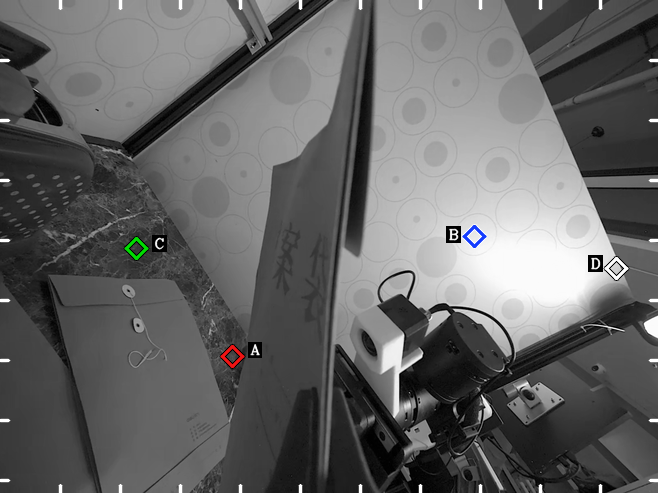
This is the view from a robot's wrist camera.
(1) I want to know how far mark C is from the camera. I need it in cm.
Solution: 53.8 cm.
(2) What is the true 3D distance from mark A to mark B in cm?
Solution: 67.7 cm.
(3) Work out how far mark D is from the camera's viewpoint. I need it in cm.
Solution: 75.1 cm.
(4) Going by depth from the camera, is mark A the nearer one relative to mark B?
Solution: Yes.
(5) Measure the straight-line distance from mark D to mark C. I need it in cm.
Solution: 115.8 cm.
